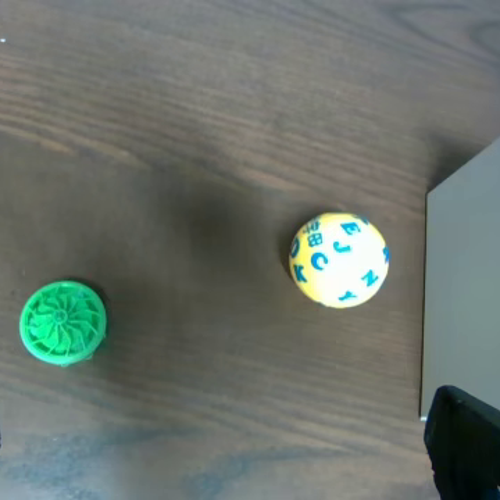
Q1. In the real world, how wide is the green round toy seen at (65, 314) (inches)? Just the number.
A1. 2.0

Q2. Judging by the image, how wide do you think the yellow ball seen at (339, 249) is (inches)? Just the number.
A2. 2.5

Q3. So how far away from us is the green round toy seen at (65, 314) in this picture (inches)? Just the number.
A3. 11.0

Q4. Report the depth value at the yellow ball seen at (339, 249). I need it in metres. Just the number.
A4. 0.283

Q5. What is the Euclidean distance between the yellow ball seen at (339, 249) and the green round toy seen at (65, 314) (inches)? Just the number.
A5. 6.9

